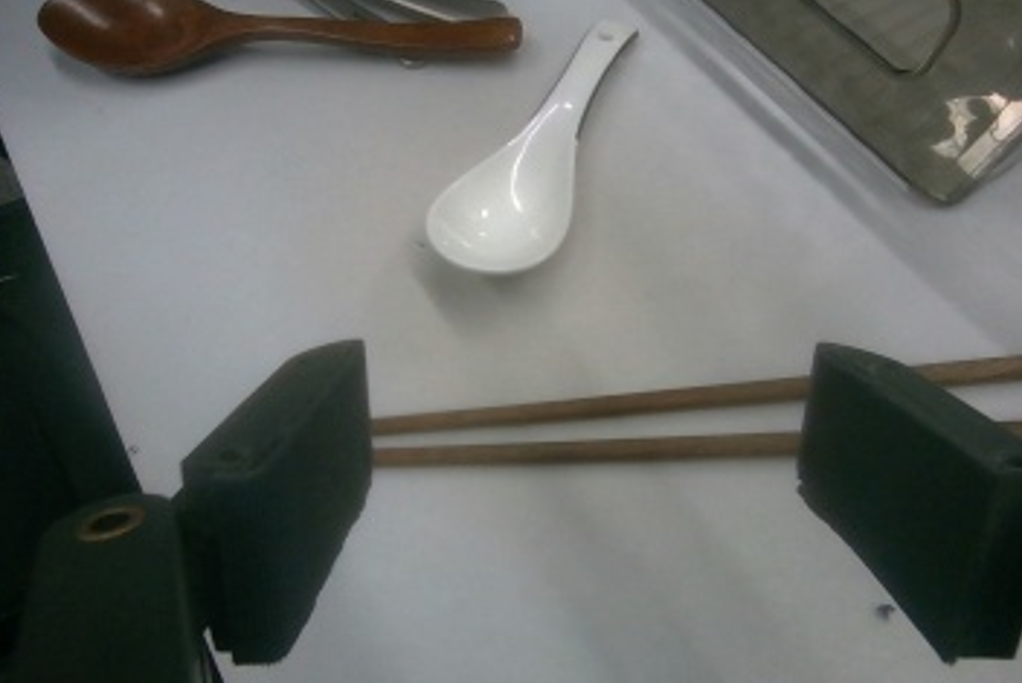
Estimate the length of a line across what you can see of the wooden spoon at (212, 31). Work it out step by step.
Actual span ≈ 18.0 cm
Edge pixels: (45, 31), (521, 31)
Span in the image = 521 - 45 = 476 px
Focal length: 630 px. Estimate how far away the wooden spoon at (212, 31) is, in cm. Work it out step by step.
Distance from the camera = focal length × actual span / span in the image = 630 × 18.0 / 476 = 23.8 cm
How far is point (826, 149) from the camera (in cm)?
22.6
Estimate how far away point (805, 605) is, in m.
0.167
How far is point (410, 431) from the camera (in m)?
0.186
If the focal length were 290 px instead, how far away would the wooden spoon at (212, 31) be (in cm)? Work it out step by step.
Distance from the camera = focal length × actual span / span in the image = 290 × 18.0 / 476 = 11.0 cm
